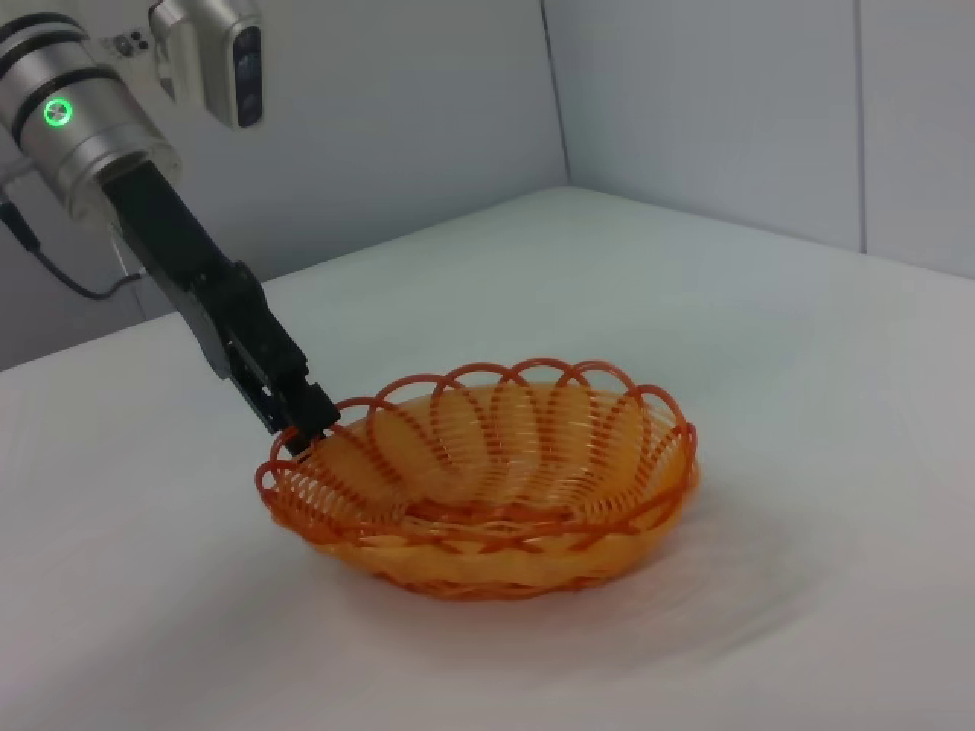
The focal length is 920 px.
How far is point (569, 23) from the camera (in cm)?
65.0
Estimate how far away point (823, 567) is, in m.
0.26
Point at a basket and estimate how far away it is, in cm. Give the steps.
Location: (509, 488)
Opposite edges: (262, 499), (697, 466)
Span in the image = √((697 − 262)² + (499 − 466)²) = 436 px
Real span ≈ 13.3 cm
Distance = focal length × real span / span in the image = 920 × 13.3 / 436 = 28.1 cm
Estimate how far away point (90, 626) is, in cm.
31.3
